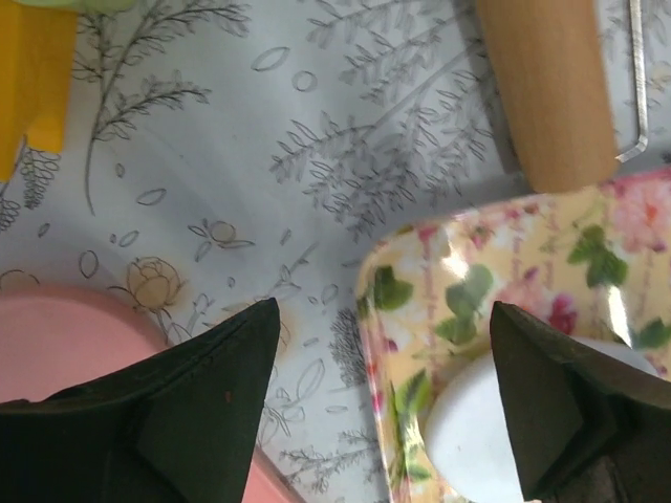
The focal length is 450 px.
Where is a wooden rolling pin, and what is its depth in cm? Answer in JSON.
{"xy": [541, 31], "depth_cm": 12.1}
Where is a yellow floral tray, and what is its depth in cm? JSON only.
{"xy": [665, 261], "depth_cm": 19.7}
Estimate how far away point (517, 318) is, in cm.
12.2
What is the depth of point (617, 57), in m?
0.156
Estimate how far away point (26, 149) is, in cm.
12.5
